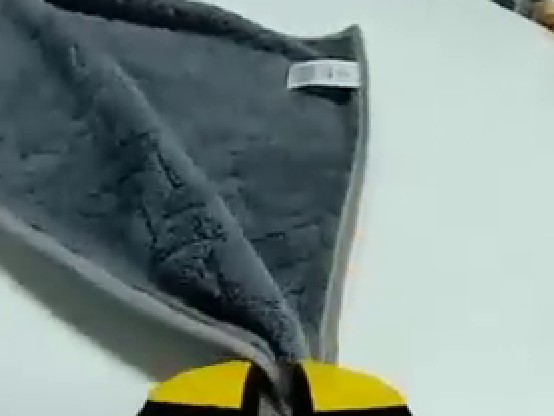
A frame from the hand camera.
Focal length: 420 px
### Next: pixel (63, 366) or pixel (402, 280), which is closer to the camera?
pixel (63, 366)

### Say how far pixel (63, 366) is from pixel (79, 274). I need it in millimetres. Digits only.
40

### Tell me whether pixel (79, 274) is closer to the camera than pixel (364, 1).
Yes.

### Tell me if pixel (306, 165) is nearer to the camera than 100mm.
No.

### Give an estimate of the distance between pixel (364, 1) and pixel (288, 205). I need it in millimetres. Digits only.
487

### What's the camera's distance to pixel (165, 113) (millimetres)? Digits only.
242

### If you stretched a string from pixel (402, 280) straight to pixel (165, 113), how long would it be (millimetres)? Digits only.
163

